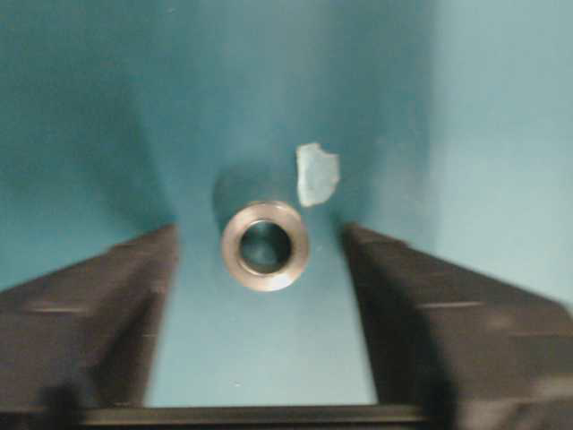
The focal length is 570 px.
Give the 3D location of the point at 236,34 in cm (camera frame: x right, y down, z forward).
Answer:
(-1.1, -4.8, 15.5)

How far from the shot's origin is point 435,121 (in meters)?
0.162

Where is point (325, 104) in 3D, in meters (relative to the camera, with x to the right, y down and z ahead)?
(0.014, -0.030, 0.160)

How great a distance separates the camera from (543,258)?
0.168 metres

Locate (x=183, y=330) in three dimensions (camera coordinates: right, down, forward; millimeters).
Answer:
(-28, 36, 171)

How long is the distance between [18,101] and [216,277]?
7.3cm

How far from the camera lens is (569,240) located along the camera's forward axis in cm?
16.7

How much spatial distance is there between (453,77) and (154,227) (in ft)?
0.310

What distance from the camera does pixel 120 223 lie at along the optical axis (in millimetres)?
162

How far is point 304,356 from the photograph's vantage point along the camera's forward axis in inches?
6.82

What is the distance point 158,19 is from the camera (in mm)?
152

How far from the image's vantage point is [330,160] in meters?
0.162

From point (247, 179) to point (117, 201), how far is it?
0.037 meters

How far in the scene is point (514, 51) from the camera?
159mm

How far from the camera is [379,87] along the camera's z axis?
0.160m

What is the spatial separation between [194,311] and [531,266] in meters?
0.101

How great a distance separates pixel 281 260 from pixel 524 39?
0.092 meters

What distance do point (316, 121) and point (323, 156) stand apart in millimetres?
10
